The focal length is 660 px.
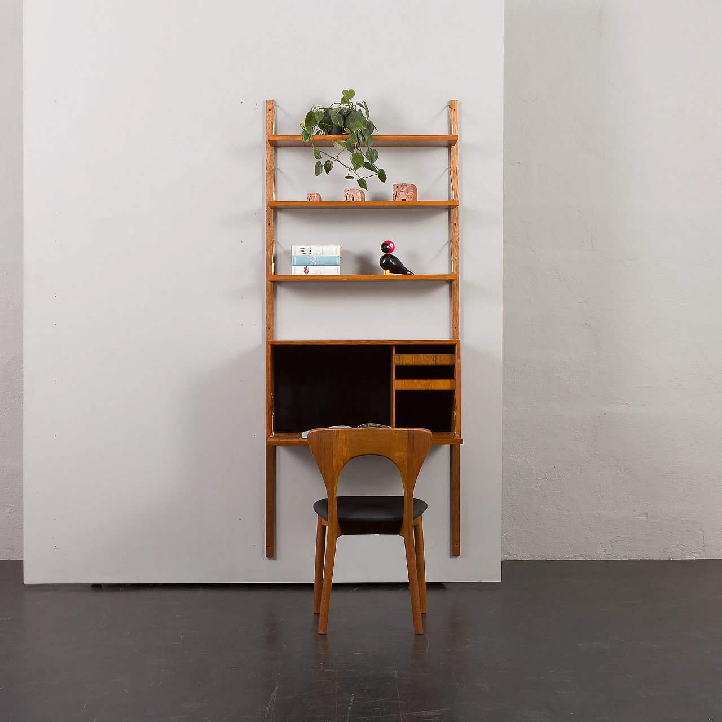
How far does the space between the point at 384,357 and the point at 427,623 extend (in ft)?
4.19

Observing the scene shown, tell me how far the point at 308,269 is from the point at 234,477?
1.15 metres

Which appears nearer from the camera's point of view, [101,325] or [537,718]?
[537,718]

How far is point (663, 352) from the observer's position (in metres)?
3.88

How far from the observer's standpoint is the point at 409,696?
2.22 metres

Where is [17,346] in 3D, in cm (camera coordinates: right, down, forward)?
(-205, -9, 390)

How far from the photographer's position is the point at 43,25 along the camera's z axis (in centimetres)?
337

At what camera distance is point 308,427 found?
3389mm

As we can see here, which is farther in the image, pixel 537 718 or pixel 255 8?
pixel 255 8

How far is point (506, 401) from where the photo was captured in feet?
12.8

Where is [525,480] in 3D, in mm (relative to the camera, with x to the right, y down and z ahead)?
(981, 710, 3896)

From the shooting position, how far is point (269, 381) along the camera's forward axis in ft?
10.8

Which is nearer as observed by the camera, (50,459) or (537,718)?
(537,718)

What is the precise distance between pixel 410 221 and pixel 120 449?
193cm

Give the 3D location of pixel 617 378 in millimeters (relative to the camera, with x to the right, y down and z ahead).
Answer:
(1521, 105, 3879)

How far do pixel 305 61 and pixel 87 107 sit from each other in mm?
1152

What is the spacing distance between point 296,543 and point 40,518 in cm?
133

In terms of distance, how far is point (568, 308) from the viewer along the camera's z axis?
12.7ft

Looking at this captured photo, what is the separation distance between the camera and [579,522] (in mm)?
3881

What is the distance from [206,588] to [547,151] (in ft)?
10.2

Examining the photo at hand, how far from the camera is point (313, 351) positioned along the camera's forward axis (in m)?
3.37
